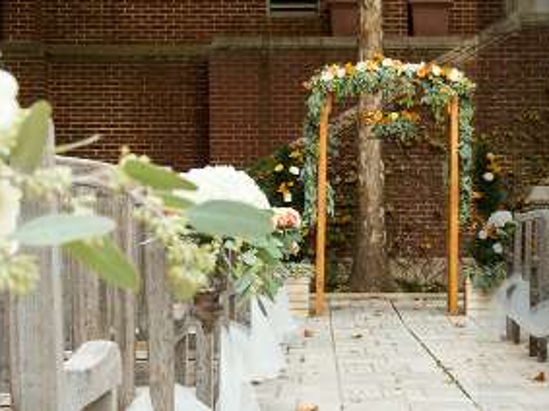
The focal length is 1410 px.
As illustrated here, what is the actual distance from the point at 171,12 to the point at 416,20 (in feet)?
8.07

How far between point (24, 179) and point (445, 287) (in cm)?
1224

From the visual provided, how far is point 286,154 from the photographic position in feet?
38.5

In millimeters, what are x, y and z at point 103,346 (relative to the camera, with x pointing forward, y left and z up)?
(2404, 282, -235)

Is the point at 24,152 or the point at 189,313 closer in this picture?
the point at 24,152

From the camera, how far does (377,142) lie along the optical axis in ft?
38.8

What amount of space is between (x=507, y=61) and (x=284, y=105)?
7.18ft

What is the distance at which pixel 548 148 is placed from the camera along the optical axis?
523 inches

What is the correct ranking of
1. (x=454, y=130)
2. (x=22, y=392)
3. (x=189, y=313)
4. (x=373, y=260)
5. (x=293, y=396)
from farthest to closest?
(x=373, y=260)
(x=454, y=130)
(x=293, y=396)
(x=189, y=313)
(x=22, y=392)

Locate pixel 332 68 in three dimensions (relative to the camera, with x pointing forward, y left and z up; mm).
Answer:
(10066, -418, 973)

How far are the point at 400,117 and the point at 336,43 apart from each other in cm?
273

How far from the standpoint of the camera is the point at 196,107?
14162 mm

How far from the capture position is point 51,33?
1421cm

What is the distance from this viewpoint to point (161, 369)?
2.95 metres

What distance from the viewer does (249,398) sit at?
16.7ft

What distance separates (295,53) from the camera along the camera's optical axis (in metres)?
13.6

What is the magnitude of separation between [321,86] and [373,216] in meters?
2.11

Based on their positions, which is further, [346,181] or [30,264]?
[346,181]

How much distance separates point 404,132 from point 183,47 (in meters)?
3.77

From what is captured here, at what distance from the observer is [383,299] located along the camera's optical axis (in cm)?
1171

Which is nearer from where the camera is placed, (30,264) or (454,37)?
(30,264)

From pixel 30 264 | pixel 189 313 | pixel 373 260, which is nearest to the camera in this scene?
pixel 30 264

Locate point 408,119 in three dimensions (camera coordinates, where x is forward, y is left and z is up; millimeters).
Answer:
(10990, -1046, 674)
